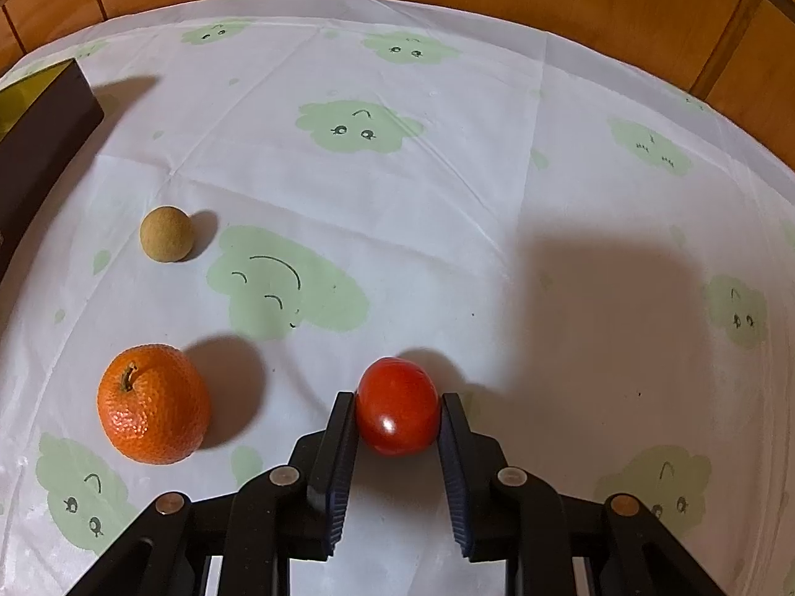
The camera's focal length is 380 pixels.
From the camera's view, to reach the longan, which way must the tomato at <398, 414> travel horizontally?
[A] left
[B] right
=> A
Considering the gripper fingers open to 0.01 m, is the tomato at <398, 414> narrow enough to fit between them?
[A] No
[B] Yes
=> A
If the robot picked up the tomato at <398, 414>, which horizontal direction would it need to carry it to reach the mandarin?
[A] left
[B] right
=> A
